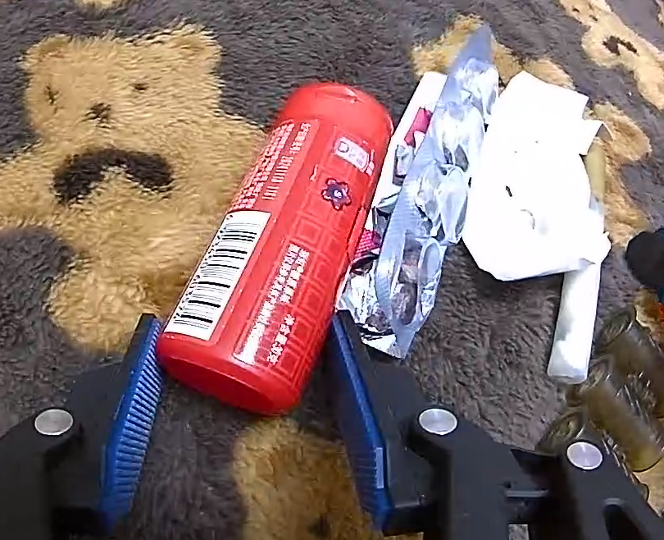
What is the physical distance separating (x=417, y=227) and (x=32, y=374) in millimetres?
105

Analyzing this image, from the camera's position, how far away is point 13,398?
102mm

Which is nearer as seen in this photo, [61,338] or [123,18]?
[61,338]

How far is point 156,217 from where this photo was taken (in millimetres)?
135

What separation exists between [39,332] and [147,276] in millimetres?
33

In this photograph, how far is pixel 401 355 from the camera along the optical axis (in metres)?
0.12

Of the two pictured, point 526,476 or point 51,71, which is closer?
point 526,476

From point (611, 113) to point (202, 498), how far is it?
0.803ft

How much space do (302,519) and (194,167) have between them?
0.339 feet

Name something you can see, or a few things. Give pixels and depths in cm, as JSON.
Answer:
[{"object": "silver blister pack", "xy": [436, 197], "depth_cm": 13.8}, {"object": "red can", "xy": [288, 246], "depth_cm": 11.2}, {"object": "crumpled white paper", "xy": [534, 189], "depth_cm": 15.6}]

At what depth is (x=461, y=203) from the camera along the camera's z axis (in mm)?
149

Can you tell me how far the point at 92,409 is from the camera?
0.08 m

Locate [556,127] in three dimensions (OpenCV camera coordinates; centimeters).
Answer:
(8.8, -5.1, 17.4)

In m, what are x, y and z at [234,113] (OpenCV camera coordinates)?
(-0.031, -0.051, 0.158)

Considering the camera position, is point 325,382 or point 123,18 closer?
point 325,382

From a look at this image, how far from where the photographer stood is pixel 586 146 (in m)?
0.18

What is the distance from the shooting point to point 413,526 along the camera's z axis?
0.07m

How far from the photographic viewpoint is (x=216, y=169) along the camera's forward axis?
147mm
